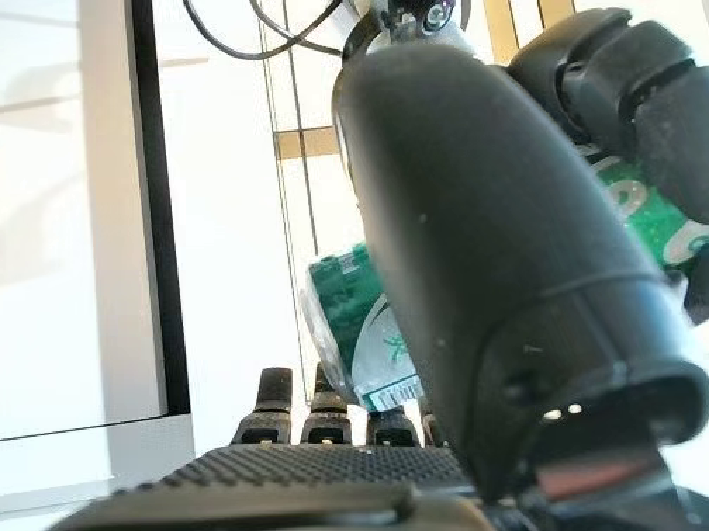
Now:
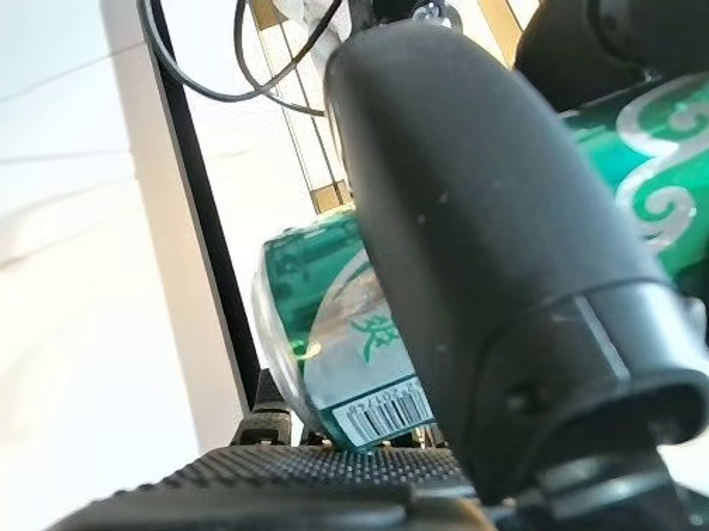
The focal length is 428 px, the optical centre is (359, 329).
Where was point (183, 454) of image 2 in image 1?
[85, 362]
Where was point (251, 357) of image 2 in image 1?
[174, 279]
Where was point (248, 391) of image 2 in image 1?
[165, 312]
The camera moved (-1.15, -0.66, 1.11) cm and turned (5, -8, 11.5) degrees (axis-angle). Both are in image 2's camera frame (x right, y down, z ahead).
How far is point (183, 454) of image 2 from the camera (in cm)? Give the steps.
In image 1: (85, 362)
Lens distortion: small
With the camera's turn undone = (85, 362) rotated by (-5, 8, -11.5) degrees = (174, 441)
Shift in y = 441 - 454 = -13 px
Pixels from centre = 441 - 329 = 112 px
Depth = (focal length · move down - pixels from centre · move ahead) / shift = (428 · (-0.66) - 112 · 1.11) / (-13) = (-282.48 - 124.32) / (-13) = -406.8 / (-13) = 31.3 cm
